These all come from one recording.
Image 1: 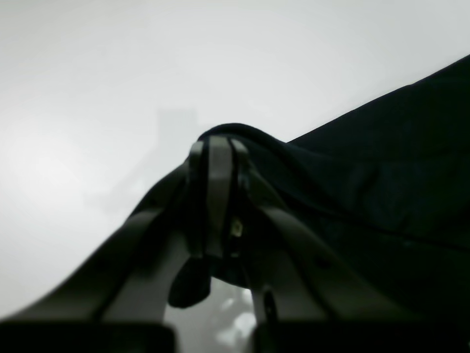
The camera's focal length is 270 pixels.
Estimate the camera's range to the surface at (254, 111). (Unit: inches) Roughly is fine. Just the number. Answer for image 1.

11

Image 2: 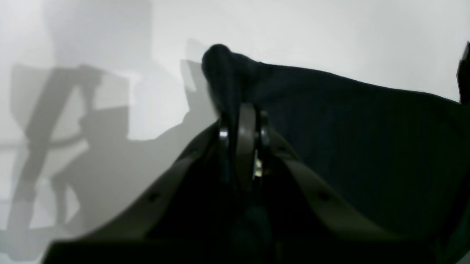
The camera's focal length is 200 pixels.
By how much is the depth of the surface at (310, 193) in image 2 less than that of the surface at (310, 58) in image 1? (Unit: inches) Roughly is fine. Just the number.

9

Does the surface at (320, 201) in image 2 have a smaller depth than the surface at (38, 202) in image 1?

yep

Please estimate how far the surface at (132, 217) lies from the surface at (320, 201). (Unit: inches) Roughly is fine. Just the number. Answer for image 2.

2

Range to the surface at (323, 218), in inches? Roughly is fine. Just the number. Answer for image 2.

2

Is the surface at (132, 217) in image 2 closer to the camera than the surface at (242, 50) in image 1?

yep

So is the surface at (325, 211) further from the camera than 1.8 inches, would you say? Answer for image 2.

yep

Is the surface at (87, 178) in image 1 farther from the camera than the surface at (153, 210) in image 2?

yep

